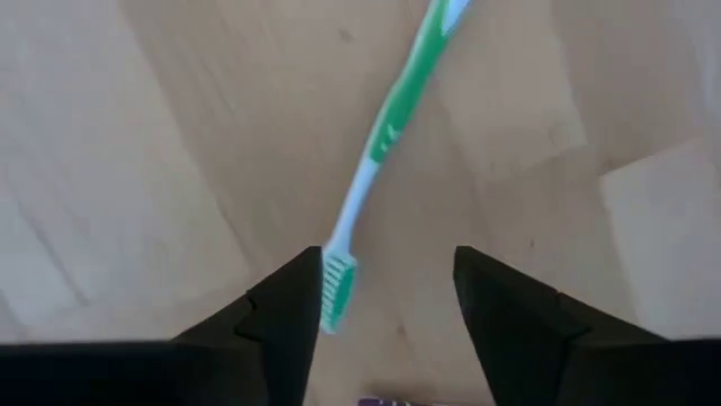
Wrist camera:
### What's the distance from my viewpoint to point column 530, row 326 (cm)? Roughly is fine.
7

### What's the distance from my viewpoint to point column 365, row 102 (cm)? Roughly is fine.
13

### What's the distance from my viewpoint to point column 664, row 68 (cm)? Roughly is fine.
13

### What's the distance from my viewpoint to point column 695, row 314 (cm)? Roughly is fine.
15

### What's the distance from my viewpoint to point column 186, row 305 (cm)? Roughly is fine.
15

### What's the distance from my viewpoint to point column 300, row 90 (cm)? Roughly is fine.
13

